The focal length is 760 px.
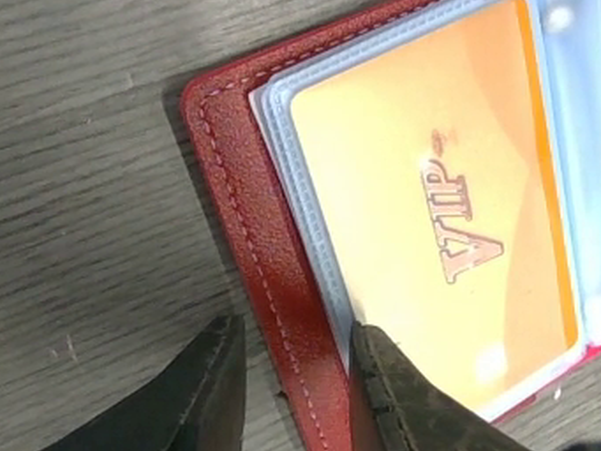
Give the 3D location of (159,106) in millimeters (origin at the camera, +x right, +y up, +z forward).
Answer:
(-24, 21, 132)

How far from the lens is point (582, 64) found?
0.515 ft

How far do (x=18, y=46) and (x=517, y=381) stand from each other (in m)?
0.127

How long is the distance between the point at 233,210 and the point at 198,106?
0.020 metres

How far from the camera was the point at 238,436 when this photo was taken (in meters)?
0.135

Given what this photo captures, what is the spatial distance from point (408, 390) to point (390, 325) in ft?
0.167

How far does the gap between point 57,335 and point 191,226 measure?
0.031m

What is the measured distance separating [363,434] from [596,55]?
3.78 inches

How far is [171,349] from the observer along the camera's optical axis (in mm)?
147

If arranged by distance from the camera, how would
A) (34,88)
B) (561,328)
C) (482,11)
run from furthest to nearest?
(561,328) > (482,11) > (34,88)

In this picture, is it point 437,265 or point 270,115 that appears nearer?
point 270,115

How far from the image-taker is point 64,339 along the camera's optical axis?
0.450 feet

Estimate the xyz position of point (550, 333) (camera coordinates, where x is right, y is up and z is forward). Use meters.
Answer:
(0.058, -0.025, 0.176)

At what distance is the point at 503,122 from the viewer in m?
0.153

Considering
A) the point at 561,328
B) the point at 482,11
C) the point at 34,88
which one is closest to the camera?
the point at 34,88

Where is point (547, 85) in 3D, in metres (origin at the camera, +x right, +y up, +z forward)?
(0.050, 0.028, 0.155)

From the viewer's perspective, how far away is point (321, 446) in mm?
165

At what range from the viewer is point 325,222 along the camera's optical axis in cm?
14.2

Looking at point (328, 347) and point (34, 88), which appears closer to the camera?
point (34, 88)

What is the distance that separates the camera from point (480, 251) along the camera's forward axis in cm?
15.9

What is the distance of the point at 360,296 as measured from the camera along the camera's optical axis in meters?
0.150
